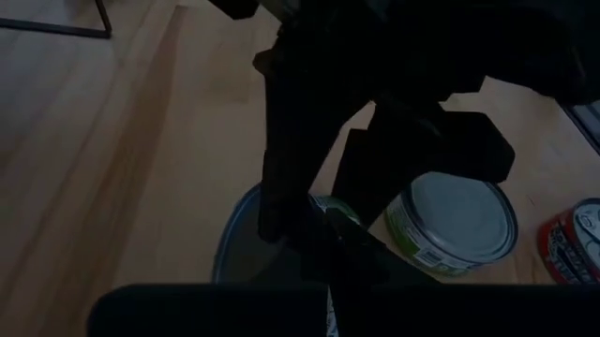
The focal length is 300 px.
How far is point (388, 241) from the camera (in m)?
0.222
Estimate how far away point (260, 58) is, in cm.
13.4
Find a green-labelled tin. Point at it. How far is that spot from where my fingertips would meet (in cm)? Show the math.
Where the fingertips would meet: at (330, 224), depth ≈ 11.0 cm
Green-labelled tin: at (451, 221), depth ≈ 20.5 cm
Ahead = object depth - fingertip depth = 20.5 - 11.0 = 9.5 cm
Right of the fingertips ≈ 9.1 cm
Down from the fingertips ≈ 1.5 cm
Total distance = √(ahead² + right² + down²) = √(9.5² + 9.1² + 1.5²) = 13.2 cm
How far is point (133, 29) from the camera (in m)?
0.309
